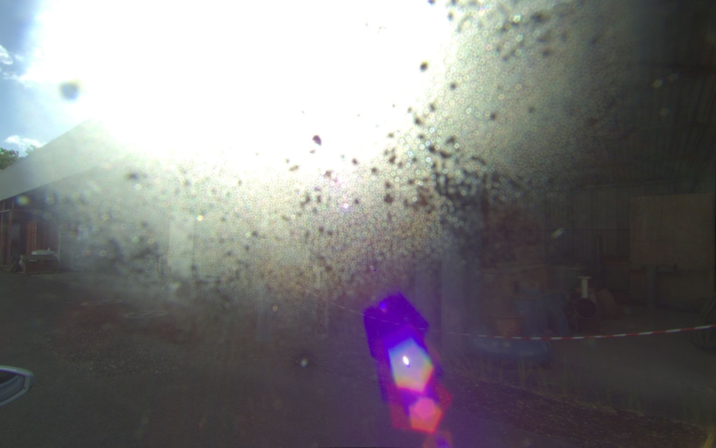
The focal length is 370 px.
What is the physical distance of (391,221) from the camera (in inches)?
509

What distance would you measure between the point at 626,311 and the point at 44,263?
22.6 metres

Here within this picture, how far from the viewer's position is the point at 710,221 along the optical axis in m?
8.68

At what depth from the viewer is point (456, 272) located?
15.5 feet

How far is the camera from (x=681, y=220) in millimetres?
9061

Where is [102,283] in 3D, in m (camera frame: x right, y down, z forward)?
(-9.01, 1.77, 12.90)

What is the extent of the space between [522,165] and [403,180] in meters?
5.39

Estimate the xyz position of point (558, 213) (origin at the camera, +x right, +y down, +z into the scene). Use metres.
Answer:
(9.04, -0.76, 16.60)

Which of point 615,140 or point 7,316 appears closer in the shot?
point 7,316

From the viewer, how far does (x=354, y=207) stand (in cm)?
1135

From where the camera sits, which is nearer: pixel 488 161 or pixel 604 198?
pixel 488 161

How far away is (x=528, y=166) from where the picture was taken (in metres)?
14.2

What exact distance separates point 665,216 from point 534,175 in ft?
21.1

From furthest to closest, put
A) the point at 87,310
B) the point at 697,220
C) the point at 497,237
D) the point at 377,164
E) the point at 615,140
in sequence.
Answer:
the point at 497,237
the point at 377,164
the point at 615,140
the point at 697,220
the point at 87,310

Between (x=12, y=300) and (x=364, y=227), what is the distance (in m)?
9.43

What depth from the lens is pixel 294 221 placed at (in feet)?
30.8

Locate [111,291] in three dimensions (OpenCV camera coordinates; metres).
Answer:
(-7.36, 1.72, 10.89)

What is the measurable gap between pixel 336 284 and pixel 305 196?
329 centimetres

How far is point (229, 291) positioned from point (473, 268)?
4131 millimetres

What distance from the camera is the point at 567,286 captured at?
7995 mm

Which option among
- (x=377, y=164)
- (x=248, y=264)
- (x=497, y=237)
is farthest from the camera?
(x=497, y=237)

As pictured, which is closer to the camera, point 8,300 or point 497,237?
point 8,300

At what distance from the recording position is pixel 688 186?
13608mm
